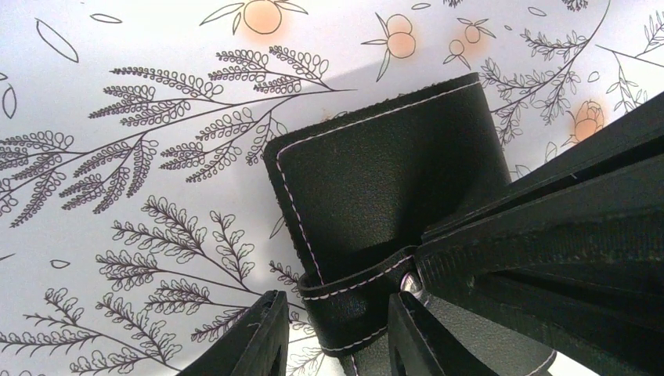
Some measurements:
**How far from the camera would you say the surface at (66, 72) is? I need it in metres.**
About 0.090 m from the camera.

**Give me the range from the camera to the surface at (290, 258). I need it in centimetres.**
Maybe 10.9 cm.

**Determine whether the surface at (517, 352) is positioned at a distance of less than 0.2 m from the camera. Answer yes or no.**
yes

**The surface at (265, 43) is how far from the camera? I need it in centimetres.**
The surface at (265, 43) sits about 10.4 cm away.

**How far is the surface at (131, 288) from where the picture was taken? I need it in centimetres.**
Roughly 9.6 cm.

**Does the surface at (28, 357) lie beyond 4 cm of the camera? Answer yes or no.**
yes

